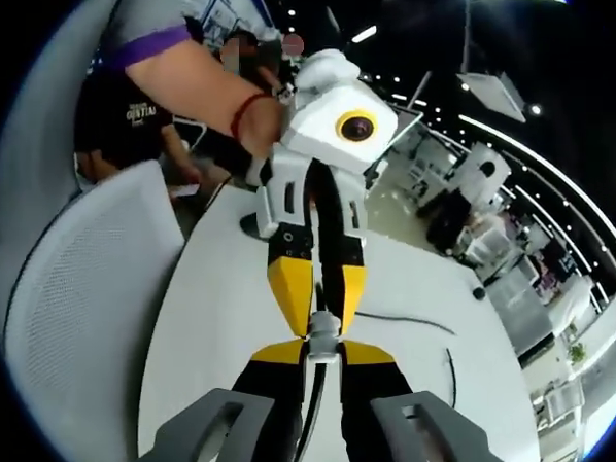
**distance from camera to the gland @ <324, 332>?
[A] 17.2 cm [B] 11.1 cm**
B

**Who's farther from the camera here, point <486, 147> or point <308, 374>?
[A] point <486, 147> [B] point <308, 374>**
A

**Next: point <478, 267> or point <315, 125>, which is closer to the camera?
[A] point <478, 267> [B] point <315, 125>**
B

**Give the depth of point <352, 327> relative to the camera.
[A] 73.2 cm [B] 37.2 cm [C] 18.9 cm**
B

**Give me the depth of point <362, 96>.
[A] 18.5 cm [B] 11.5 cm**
B

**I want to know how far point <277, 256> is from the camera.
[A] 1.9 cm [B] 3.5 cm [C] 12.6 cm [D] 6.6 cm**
C

